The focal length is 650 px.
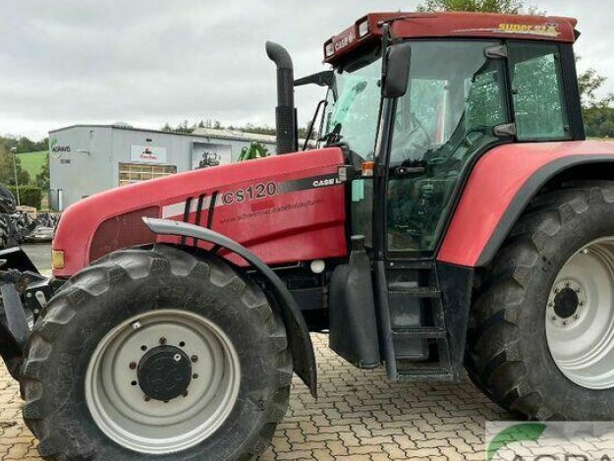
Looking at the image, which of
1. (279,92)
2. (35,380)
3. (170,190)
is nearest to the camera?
(35,380)

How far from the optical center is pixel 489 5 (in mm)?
15440

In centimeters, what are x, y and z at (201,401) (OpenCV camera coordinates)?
(-52, 84, 318)

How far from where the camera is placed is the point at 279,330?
3.12 metres

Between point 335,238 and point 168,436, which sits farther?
point 335,238

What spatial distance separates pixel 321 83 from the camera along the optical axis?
459cm

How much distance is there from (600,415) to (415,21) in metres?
2.50

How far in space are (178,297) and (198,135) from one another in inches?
1064

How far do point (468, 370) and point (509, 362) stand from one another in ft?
1.50

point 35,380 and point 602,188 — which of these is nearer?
point 35,380

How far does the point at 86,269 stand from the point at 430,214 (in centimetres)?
194

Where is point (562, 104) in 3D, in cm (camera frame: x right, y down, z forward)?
(160, -79, 407)

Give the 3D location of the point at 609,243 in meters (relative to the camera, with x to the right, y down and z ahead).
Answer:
(1.81, 0.08, 3.84)

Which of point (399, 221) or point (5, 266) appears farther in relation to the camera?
point (5, 266)

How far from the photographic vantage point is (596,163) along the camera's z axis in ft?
12.3

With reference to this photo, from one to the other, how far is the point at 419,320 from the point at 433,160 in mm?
934

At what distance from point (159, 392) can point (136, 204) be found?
3.46ft

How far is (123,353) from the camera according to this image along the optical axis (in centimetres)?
308

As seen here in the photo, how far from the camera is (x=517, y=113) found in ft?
12.9

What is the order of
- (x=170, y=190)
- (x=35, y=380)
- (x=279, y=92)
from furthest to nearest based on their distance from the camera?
(x=279, y=92), (x=170, y=190), (x=35, y=380)

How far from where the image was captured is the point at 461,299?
3.58 meters

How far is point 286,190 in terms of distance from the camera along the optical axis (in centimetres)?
373

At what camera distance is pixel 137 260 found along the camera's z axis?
117 inches
